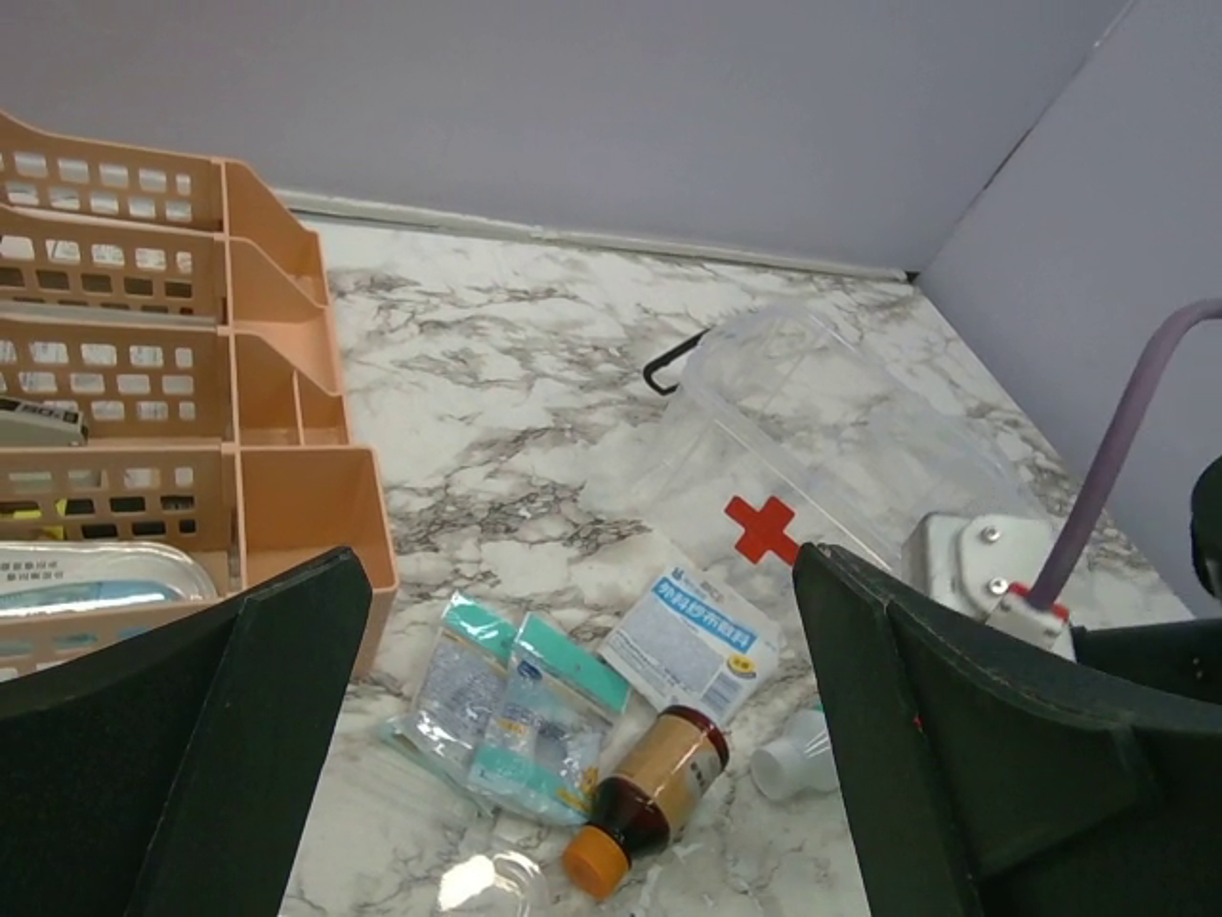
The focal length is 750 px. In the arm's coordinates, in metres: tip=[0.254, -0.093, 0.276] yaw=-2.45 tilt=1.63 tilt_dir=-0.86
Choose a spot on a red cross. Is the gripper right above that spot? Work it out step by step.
Red cross: at (766, 524)
Where the gripper would land: (392, 896)
Gap right in the image ≈ 0.180 m
Gap up in the image ≈ 0.206 m
Image right, in the arm's axes = (cos(yaw), sin(yaw)) = (cos(-2.45), sin(-2.45)) = (-0.770, -0.638)
Image up, in the arm's axes = (-sin(yaw), cos(yaw)) = (0.638, -0.770)
Move = gap right · image right + gap up · image up = 0.180 · (-0.770, -0.638) + 0.206 · (0.638, -0.770) = (-0.007, -0.273) m
Goal = tip + move = (0.254, -0.093) + (-0.007, -0.273) = (0.247, -0.366) m
Distance to move = √((-0.007)² + (-0.273)²) = 0.273 m
Lined up (within 0.02 m)? 0.273 ≥ 0.02, so no
